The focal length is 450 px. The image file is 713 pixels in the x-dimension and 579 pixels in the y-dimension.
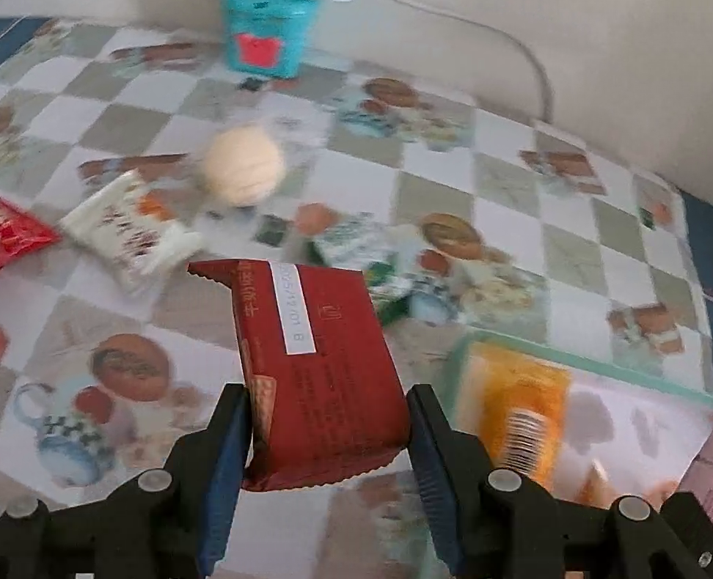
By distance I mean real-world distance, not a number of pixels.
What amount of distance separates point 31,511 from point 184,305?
0.704 ft

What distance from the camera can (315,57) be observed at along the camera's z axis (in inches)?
16.69

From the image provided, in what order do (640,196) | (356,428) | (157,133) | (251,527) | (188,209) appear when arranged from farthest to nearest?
(640,196)
(157,133)
(188,209)
(251,527)
(356,428)

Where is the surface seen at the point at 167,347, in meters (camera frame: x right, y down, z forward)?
(-0.112, 0.035, 0.250)

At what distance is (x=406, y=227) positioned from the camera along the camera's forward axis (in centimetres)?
33.3

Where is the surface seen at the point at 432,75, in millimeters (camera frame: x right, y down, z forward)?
(84, -227, 437)

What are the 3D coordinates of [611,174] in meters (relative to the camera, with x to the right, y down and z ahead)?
(0.283, -0.124, 0.429)

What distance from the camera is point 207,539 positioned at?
6.6 cm

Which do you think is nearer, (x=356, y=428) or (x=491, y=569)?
(x=491, y=569)

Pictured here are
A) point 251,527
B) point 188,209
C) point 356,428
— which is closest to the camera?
point 356,428

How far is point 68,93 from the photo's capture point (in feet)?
1.098

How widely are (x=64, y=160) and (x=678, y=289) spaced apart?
1.903 ft

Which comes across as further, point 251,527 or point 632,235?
point 632,235

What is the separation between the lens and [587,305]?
1.100ft

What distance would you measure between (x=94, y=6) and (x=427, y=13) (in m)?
0.384

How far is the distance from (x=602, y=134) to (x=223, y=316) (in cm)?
46.0

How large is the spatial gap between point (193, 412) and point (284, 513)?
7.6 cm

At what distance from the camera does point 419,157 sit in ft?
1.234

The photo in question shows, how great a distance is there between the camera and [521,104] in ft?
1.468

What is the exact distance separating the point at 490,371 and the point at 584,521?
0.186 meters

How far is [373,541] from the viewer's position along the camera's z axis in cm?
22.1

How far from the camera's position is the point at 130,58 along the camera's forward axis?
374 mm

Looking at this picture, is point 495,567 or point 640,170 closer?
point 495,567
